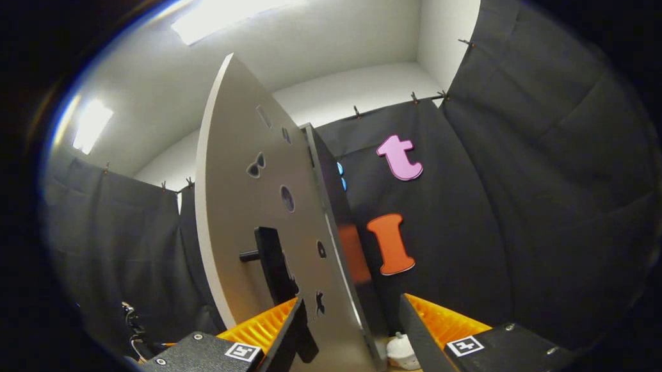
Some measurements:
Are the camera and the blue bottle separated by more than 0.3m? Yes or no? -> This photo doesn't show any blue bottle.
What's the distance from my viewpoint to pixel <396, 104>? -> Approximately 0.826m.
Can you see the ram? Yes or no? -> no
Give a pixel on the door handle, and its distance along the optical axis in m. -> <272, 270>, 0.122m
